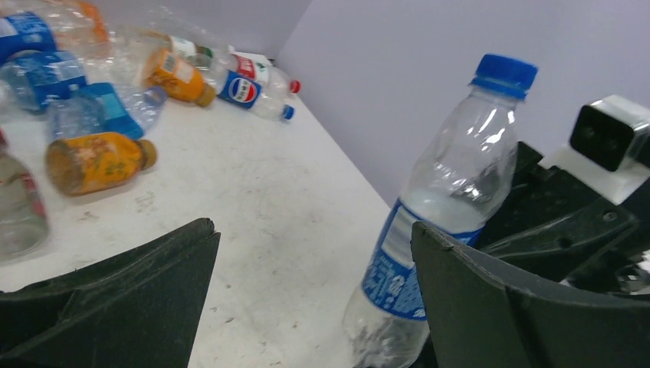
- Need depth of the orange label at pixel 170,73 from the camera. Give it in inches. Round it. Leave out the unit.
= 21
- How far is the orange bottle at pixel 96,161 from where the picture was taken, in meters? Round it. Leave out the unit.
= 0.37
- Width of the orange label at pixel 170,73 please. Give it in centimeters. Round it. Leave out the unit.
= 6
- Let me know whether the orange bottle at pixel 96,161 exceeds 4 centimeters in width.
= Yes.
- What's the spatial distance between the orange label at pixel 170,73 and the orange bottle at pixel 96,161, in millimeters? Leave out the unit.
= 230
